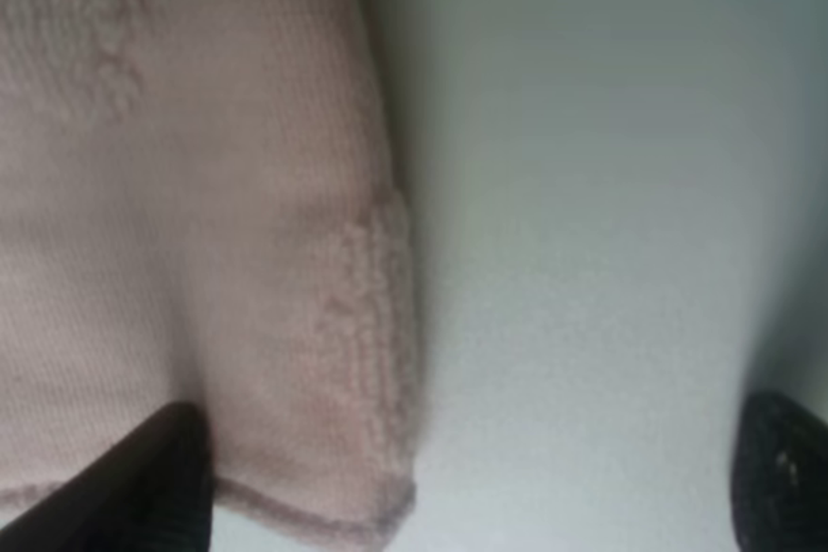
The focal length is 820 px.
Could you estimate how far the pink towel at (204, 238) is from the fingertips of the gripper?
5 centimetres.
